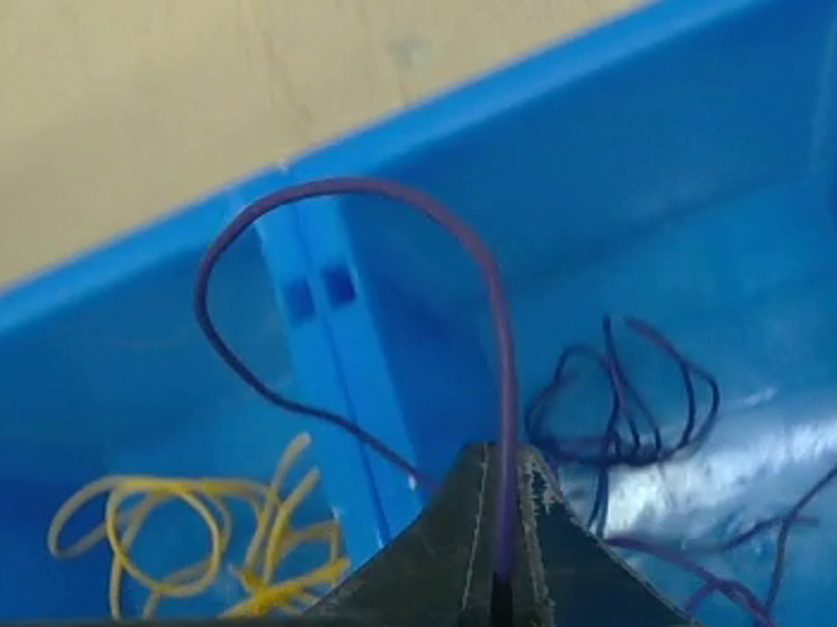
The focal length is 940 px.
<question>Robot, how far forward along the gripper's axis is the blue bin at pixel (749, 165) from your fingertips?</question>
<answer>roughly 14.9cm</answer>
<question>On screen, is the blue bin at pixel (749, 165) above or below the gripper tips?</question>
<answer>above</answer>
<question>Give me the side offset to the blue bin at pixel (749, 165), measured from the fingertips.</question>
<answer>7.5cm right</answer>
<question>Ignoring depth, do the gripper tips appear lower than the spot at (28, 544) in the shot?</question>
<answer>no</answer>
